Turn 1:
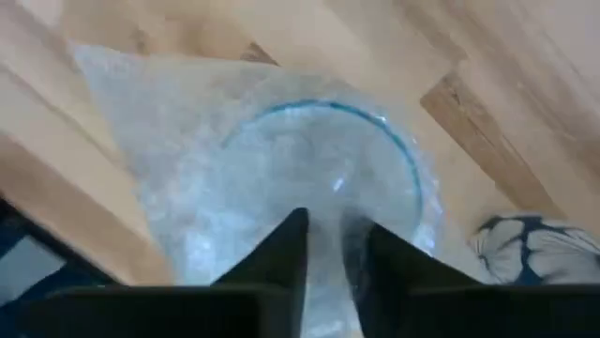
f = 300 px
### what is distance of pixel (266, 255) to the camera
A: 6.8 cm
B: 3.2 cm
A: 6.8 cm

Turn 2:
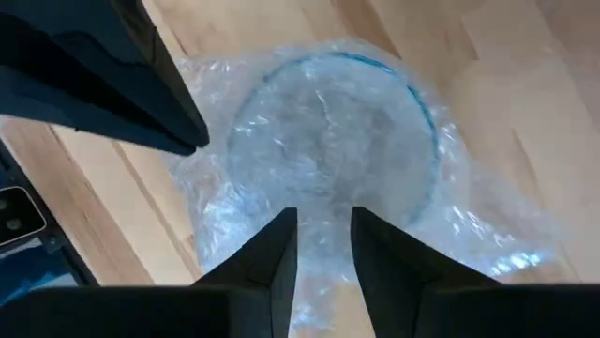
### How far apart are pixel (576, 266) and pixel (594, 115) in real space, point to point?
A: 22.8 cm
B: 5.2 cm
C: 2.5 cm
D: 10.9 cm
D: 10.9 cm

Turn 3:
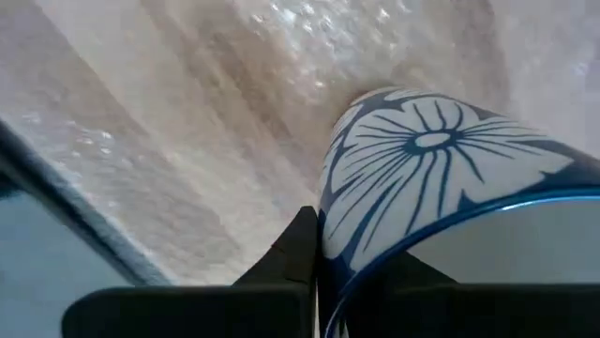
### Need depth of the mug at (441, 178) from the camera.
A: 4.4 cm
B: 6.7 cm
B: 6.7 cm

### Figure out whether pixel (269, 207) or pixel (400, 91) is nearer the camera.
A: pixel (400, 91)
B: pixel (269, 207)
A: pixel (400, 91)

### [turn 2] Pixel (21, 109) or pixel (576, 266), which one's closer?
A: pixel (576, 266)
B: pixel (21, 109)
B: pixel (21, 109)

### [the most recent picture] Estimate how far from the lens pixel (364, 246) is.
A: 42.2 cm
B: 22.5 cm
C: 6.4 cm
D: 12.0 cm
C: 6.4 cm

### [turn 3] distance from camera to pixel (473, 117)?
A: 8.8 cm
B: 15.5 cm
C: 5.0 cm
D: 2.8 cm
A: 8.8 cm

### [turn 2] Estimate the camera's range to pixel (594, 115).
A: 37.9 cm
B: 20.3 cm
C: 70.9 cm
B: 20.3 cm

